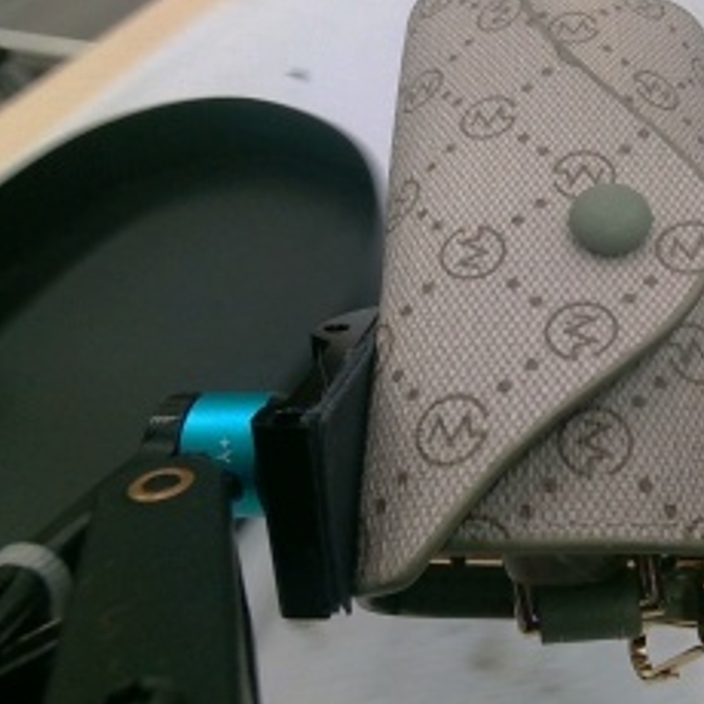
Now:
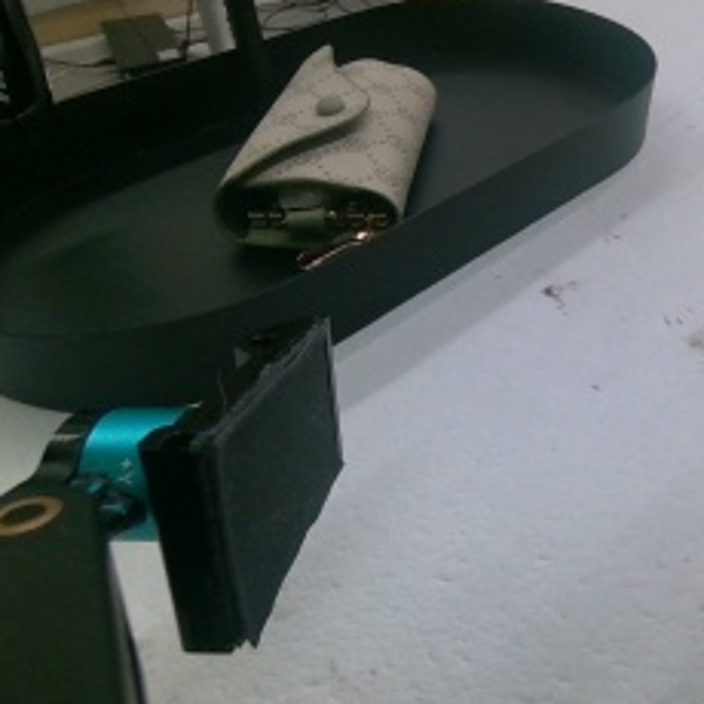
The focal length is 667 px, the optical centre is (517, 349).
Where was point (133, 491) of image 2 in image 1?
on the gripper
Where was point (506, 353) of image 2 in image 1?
out of view
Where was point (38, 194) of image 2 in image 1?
out of view
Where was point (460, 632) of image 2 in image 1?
out of view
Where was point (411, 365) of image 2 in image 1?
out of view
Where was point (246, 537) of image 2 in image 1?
on the gripper
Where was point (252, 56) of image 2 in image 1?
out of view
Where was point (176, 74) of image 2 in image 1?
out of view
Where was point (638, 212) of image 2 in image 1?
hidden
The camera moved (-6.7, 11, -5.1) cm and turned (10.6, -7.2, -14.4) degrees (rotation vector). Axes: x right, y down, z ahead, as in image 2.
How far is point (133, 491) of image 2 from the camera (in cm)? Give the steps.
In image 1: it moves with the camera, so can't triangulate
Depth ≈ 7.6 cm
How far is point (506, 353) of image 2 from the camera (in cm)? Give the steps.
In image 1: out of view, so can't triangulate
Depth ≈ 20.0 cm
